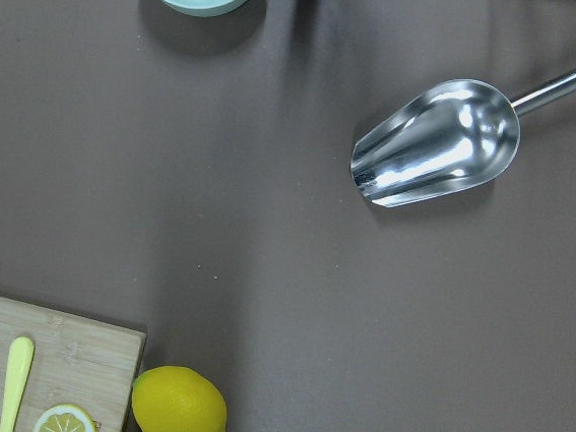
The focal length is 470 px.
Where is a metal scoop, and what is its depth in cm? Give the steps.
Pixel: (452, 139)
Opposite edges: (451, 80), (480, 183)
Size in the image = √((480 − 451)² + (183 − 80)²) = 107 px
True size ≈ 9.6 cm
Distance = focal length × true size ÷ size in the image = 470 × 9.6 ÷ 107 = 42.2 cm
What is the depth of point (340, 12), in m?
0.480
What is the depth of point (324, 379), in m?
0.439
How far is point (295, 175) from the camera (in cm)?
46.3
